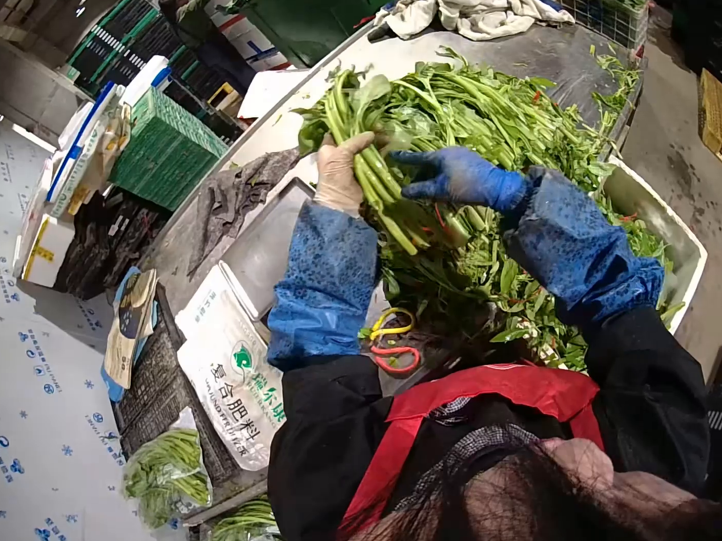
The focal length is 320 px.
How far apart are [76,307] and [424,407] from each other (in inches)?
78.51

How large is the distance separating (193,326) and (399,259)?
0.734 m

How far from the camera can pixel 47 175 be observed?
0.929m

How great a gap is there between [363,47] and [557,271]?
1244 millimetres

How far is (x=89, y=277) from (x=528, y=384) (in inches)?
76.22

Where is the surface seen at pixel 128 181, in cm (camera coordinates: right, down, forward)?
(-105.7, -41.7, 111.9)

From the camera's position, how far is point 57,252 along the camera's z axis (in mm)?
985

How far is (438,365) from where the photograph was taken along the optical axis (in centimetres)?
60.2

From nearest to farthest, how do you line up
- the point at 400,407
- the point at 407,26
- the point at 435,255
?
the point at 400,407 < the point at 435,255 < the point at 407,26

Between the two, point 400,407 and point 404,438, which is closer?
point 404,438

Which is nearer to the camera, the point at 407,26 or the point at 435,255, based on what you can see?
the point at 435,255

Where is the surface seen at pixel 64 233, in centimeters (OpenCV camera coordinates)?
(-135.6, -16.8, 96.8)

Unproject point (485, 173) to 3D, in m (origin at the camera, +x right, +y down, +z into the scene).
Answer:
(0.138, -0.102, 0.311)

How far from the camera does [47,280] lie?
39.93 inches

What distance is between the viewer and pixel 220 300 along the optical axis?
937 mm

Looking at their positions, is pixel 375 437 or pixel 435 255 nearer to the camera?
pixel 375 437

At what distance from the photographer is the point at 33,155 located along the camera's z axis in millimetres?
1543

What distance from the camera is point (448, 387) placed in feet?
0.958

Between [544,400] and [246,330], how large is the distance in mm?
760

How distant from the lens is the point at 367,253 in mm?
401

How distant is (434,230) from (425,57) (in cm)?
88.2

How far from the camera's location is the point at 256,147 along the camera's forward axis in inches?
45.05

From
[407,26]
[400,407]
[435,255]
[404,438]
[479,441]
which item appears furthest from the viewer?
[407,26]
